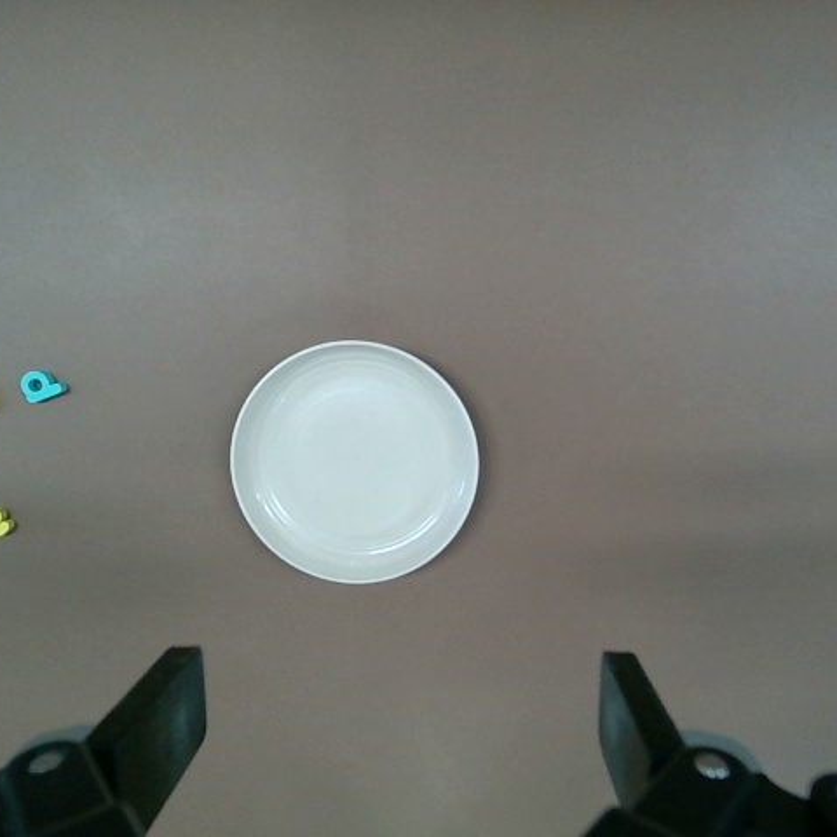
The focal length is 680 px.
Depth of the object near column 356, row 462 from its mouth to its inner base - 1.7cm
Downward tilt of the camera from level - 80 degrees
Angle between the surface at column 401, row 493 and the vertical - 88 degrees
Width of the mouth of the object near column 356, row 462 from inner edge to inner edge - 18.5cm
